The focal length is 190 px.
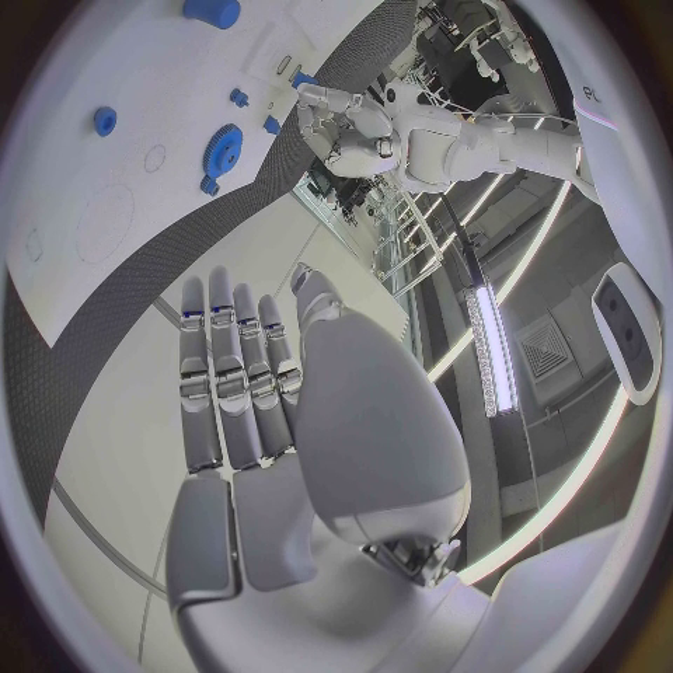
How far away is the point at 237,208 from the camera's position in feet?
1.247

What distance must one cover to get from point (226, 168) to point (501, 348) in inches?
31.83

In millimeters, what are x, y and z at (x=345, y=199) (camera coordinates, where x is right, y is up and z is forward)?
(185, 1299, 2015)

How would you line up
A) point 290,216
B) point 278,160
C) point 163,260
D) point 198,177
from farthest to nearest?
1. point 290,216
2. point 278,160
3. point 163,260
4. point 198,177

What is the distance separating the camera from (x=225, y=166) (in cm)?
18.7

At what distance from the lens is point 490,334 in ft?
1.743

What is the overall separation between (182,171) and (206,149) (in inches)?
1.43

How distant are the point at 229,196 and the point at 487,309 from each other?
2.678ft

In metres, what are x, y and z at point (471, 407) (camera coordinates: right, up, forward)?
(2.150, -0.849, 2.341)

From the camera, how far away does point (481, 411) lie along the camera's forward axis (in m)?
2.158

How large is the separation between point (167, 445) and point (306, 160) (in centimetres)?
131.5

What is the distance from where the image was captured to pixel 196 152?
0.478ft

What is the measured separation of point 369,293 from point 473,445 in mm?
2439

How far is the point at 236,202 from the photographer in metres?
0.352

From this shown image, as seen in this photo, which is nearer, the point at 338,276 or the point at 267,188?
the point at 267,188

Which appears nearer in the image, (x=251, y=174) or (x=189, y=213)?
(x=189, y=213)

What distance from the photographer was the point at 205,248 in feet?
1.180

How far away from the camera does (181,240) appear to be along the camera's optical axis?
24.4 centimetres

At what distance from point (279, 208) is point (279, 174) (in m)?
0.856

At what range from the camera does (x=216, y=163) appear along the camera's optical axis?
17.6 cm

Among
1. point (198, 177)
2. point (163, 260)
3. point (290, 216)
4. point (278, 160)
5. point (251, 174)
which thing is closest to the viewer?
point (198, 177)

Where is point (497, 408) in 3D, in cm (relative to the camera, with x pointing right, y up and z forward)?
(53.2, -18.2, 45.1)

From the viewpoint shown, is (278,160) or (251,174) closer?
(251,174)
